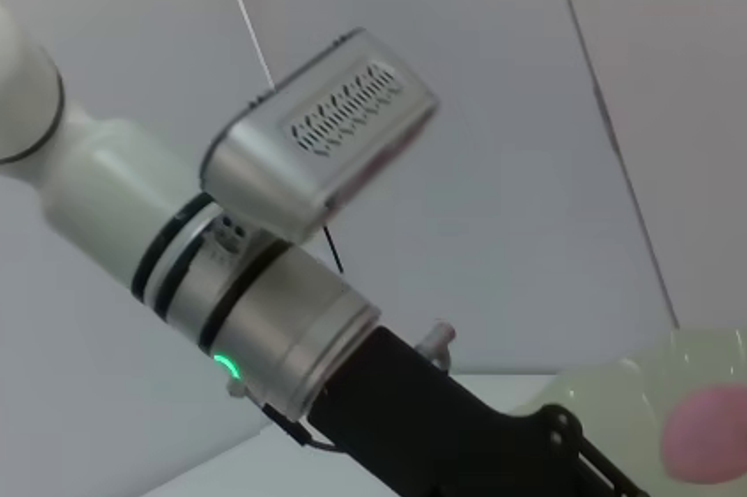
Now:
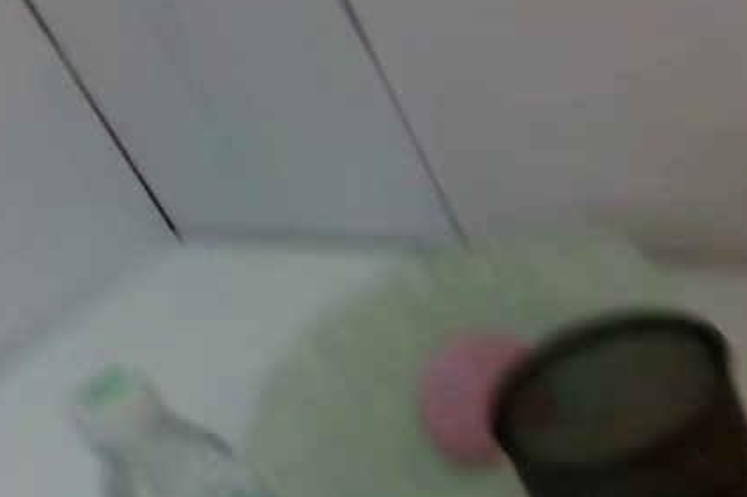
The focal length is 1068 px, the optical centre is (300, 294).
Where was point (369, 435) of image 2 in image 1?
hidden
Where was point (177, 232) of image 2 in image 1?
hidden
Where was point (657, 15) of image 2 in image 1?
out of view
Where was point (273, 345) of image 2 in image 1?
hidden
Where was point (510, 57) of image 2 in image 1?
out of view
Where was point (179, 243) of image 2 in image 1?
hidden
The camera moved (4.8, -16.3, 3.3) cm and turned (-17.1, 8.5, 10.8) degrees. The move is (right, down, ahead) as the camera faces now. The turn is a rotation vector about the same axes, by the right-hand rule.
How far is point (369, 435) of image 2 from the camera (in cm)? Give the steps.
Same point in image 1: hidden, so can't triangulate
Depth by eye ≈ 55.3 cm
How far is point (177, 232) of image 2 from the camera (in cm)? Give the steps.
Same point in image 1: hidden, so can't triangulate
Depth by eye ≈ 103.3 cm
